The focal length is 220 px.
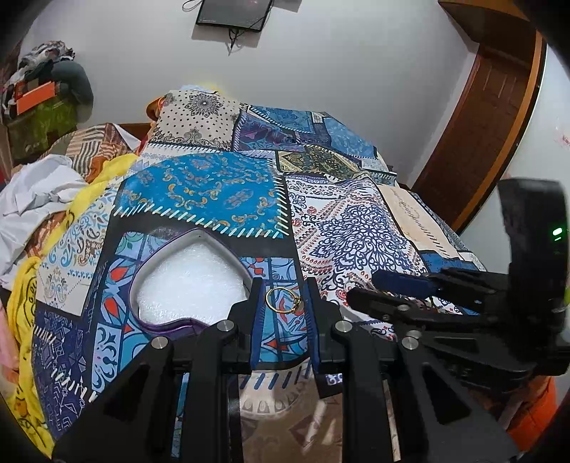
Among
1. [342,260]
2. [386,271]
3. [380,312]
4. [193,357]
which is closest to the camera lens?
[193,357]

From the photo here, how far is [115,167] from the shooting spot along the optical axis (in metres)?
0.37

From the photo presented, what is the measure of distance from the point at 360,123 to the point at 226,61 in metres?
1.12

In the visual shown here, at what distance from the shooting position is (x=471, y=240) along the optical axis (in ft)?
3.15

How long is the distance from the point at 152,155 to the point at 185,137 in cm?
9.5

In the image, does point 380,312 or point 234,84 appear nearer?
point 380,312

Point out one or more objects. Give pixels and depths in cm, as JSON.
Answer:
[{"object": "heart-shaped box", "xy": [188, 285], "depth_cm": 15.9}, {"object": "bedspread", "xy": [360, 232], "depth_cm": 24.2}]

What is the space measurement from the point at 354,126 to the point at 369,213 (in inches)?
62.18

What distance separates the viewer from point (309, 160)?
481mm

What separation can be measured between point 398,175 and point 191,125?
7.016 ft

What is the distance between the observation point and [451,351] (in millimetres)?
68

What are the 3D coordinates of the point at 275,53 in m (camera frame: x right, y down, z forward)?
(-0.066, -1.111, 1.052)

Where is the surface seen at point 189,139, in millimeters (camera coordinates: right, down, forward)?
(-238, -222, 473)

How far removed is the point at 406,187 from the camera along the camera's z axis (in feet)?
7.11

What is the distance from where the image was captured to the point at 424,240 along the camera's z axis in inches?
12.21

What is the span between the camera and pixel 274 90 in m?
1.25

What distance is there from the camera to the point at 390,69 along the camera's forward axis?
3.973 ft
